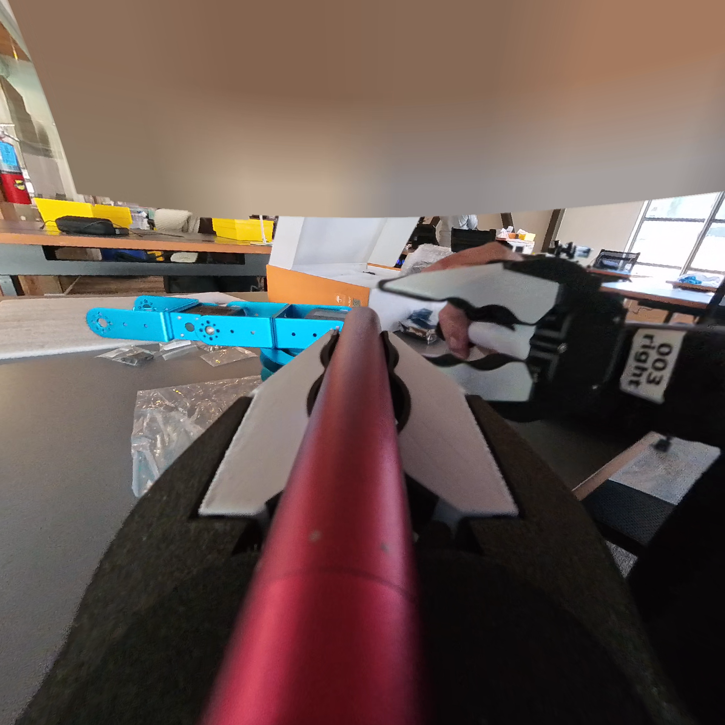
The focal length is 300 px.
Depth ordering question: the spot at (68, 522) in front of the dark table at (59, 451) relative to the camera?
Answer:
Yep.
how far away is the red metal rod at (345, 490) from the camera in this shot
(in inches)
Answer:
2 in or so.
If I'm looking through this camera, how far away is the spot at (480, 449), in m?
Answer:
Close to 0.08 m.
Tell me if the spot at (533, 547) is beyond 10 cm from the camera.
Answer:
Nope.
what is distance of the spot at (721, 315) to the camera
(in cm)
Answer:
146 cm from the camera.
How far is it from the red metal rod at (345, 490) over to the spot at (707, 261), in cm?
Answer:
Roughly 674 cm in a straight line.
